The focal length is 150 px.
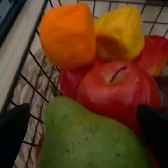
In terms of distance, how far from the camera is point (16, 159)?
0.215 metres

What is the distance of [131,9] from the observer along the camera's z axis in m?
0.200

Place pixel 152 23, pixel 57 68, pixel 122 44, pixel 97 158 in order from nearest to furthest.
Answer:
pixel 97 158 < pixel 122 44 < pixel 57 68 < pixel 152 23

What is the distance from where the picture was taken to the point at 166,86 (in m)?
0.190

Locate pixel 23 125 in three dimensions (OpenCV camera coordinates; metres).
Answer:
(-0.038, 0.026, 0.093)

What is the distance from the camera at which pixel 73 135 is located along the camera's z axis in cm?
8.8

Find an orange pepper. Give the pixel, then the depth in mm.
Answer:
(68, 34), 145 mm

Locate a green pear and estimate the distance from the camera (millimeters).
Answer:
(90,137), 87 millimeters

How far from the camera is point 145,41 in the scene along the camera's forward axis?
0.240 m

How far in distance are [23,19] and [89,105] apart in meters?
0.323

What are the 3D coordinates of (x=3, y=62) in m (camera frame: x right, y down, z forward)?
(-0.169, -0.045, 0.302)

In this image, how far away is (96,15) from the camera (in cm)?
37.2

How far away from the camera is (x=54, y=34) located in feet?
0.480

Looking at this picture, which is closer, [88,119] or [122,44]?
[88,119]

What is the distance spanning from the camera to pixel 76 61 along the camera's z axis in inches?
6.41

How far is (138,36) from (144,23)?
19.7 centimetres

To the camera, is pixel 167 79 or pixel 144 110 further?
pixel 167 79

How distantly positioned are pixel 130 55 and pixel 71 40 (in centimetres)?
8.9

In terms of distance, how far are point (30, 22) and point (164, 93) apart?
0.322 metres
